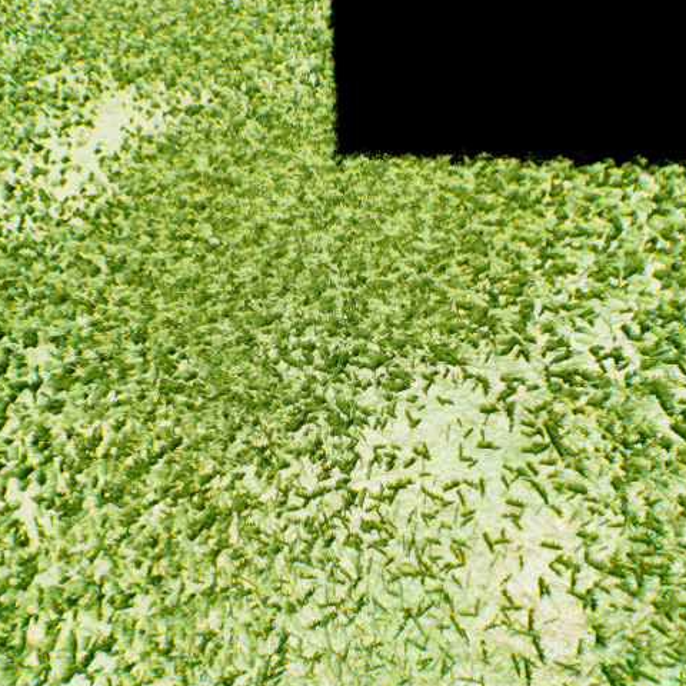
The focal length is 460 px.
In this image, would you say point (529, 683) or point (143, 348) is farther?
point (143, 348)

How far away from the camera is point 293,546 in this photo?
235 cm

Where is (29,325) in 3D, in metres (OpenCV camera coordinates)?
(-2.47, -0.13, 3.57)

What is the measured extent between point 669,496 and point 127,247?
4155 millimetres

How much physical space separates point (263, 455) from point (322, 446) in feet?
1.12

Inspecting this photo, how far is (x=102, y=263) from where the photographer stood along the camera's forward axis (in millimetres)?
3928

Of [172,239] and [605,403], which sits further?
[172,239]

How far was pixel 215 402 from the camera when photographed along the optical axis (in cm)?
292

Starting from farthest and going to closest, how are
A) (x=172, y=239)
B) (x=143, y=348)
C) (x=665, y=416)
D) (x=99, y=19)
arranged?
(x=99, y=19) > (x=172, y=239) > (x=143, y=348) > (x=665, y=416)

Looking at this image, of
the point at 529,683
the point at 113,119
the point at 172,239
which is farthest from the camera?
the point at 113,119

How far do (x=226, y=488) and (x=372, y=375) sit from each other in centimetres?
110

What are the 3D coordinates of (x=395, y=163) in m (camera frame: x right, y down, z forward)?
(0.45, -1.56, 4.05)

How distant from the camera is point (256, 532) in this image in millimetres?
2403

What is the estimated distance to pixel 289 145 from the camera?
4445 mm

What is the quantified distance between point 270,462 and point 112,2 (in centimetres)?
889

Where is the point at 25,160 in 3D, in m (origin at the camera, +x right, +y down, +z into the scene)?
(-3.60, -2.05, 5.18)

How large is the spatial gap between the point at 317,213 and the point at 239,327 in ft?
4.08

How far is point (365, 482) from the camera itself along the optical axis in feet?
8.24

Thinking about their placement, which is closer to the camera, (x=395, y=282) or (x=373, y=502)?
(x=373, y=502)

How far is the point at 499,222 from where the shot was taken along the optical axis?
3478 millimetres

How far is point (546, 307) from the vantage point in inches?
118

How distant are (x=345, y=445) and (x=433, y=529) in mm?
647

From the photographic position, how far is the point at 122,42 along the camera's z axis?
21.9 feet
